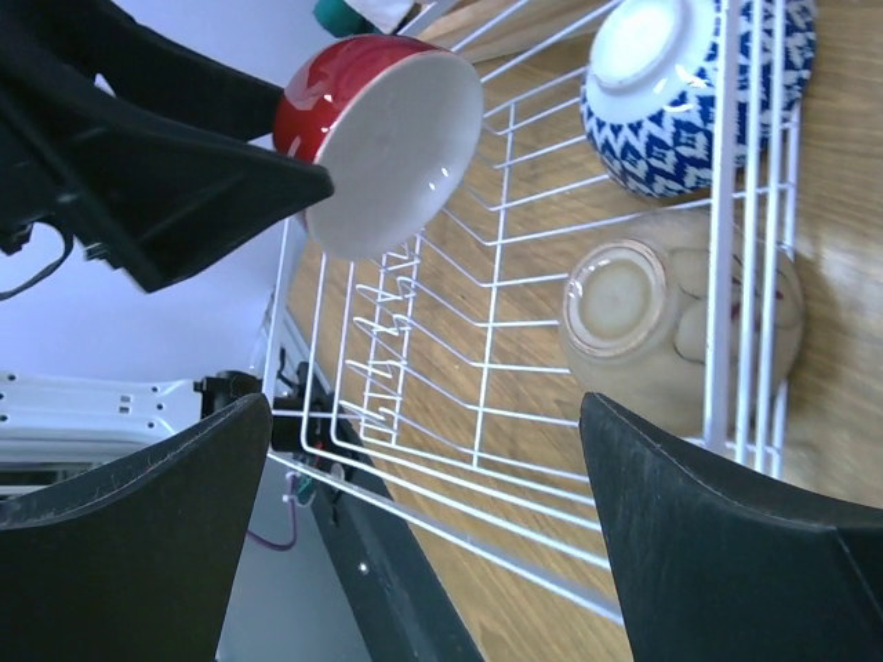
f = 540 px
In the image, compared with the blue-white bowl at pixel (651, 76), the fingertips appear lower.
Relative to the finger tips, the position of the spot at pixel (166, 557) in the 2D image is lower.
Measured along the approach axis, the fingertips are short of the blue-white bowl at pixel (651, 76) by 167 mm.
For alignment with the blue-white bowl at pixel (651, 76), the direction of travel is right.
